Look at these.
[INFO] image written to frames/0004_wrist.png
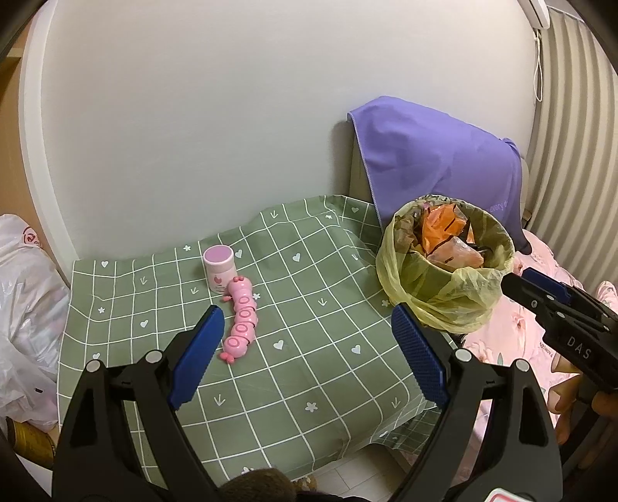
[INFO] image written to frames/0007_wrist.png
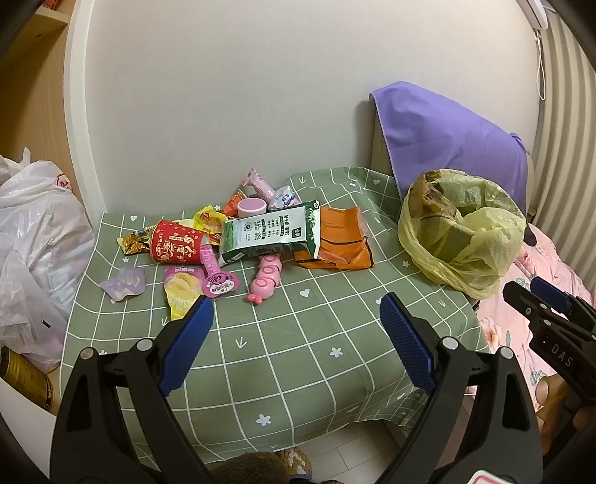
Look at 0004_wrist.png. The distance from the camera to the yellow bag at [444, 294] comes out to 12.0 inches.
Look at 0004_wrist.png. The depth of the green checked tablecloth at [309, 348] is 11.6 inches.
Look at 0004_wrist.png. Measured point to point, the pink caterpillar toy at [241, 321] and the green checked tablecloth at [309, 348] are 3.8 inches apart.
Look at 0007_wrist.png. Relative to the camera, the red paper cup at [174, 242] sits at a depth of 11.3 inches.
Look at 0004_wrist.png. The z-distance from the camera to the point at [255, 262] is 15.8 inches.
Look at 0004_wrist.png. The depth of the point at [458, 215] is 15.0 inches.
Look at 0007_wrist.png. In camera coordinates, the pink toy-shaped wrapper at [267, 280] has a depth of 10.7 inches.
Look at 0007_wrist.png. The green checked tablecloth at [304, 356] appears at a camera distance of 8.3 inches.
